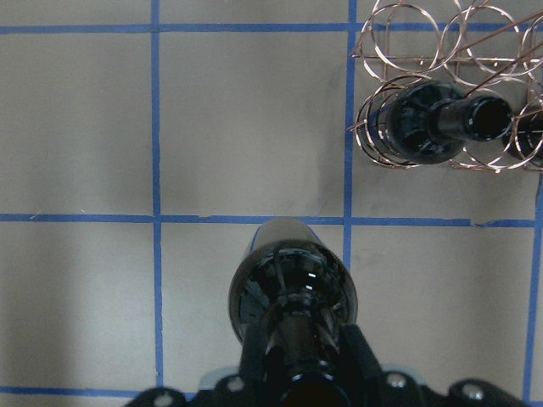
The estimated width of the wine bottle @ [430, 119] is 6 centimetres.
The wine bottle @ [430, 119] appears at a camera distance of 30 centimetres.
